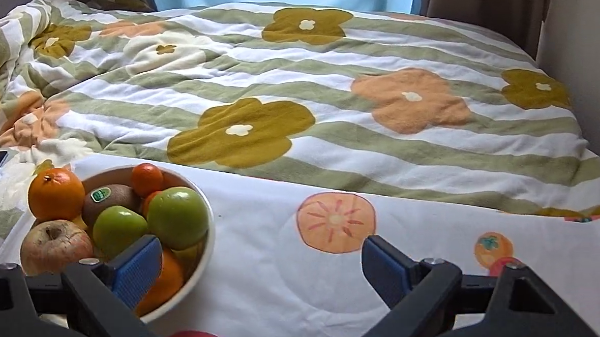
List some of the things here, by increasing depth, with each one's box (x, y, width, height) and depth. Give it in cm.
red apple: [20, 220, 74, 55], 27.5 cm
orange fruit: [135, 248, 50, 68], 28.4 cm
green apple: [147, 187, 62, 64], 30.8 cm
green apple: [92, 205, 56, 54], 31.2 cm
orange fruit: [474, 232, 40, 37], 31.9 cm
orange fruit: [28, 168, 57, 54], 32.3 cm
brown kiwi: [82, 184, 57, 46], 35.1 cm
orange fruit: [296, 192, 80, 62], 36.4 cm
orange fruit: [130, 163, 34, 34], 36.6 cm
white bowl: [81, 165, 135, 158], 39.4 cm

